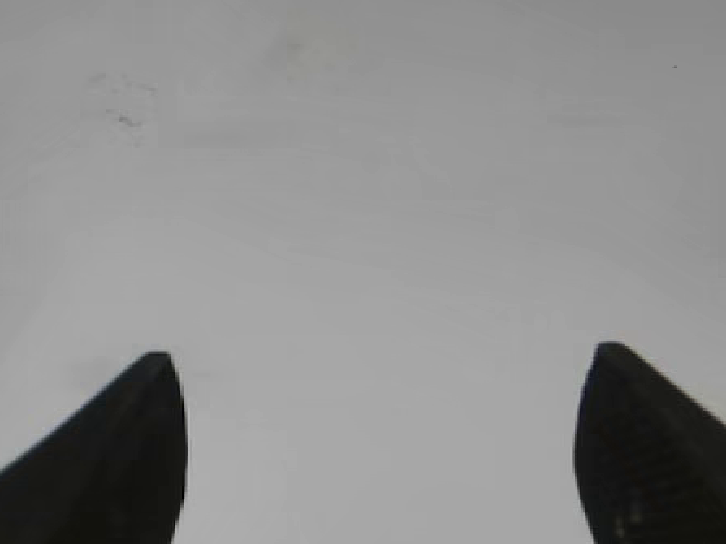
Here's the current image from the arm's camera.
Input: How far back from the lens is the surface at (146, 341)? I need it in meters. A rough figure will do.
Output: 0.36 meters
Input: distance from camera to the surface at (241, 156)? I need it in meters. A rough figure will do.
Output: 0.42 meters
Input: From the camera, how far is the surface at (111, 176)? I need it in meters. A rough figure will do.
Output: 0.41 meters
Input: What is the depth value of the surface at (172, 43)? I need it in meters. A rough figure will do.
Output: 0.47 meters
Input: how far between the surface at (436, 440) and the surface at (172, 43)
I need it in meters. A rough figure will do.
Output: 0.29 meters
